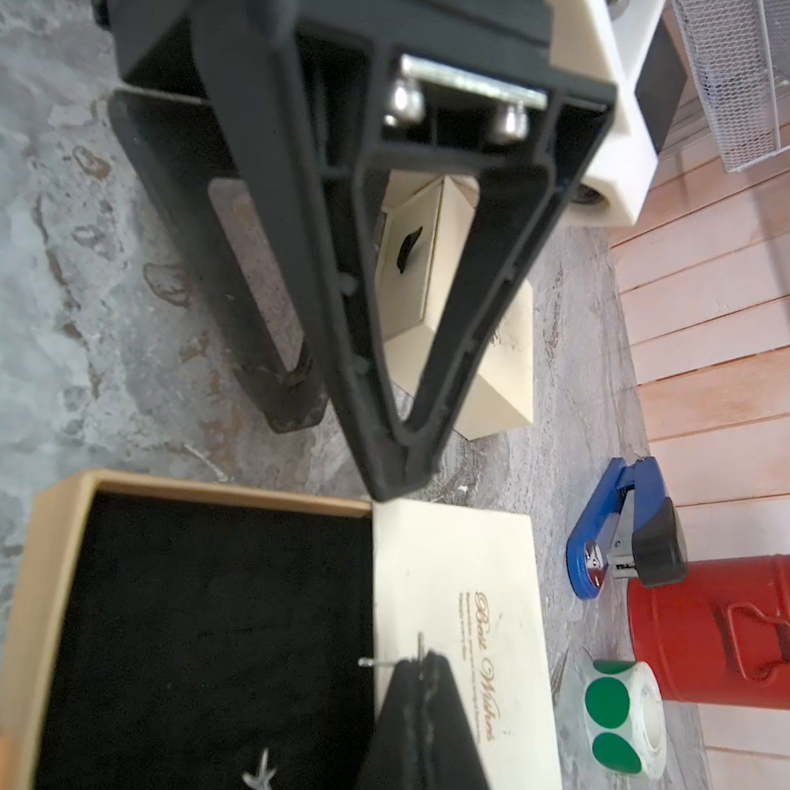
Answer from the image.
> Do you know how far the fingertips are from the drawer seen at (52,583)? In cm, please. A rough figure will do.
7
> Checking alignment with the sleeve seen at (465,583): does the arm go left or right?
right
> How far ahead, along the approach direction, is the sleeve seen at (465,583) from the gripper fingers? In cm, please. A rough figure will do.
5
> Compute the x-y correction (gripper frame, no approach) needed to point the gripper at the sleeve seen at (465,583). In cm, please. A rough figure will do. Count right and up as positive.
1, -3
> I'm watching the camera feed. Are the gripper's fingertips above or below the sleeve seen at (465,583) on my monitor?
below
